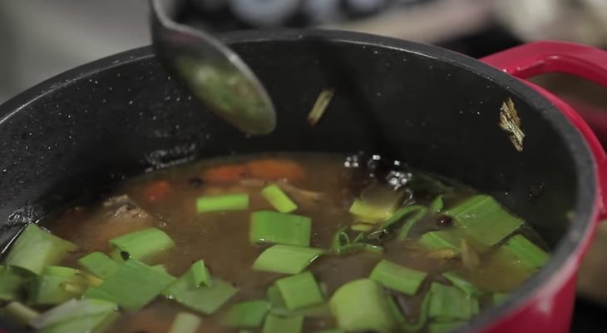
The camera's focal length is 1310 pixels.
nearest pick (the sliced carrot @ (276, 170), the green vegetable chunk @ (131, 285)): The green vegetable chunk.
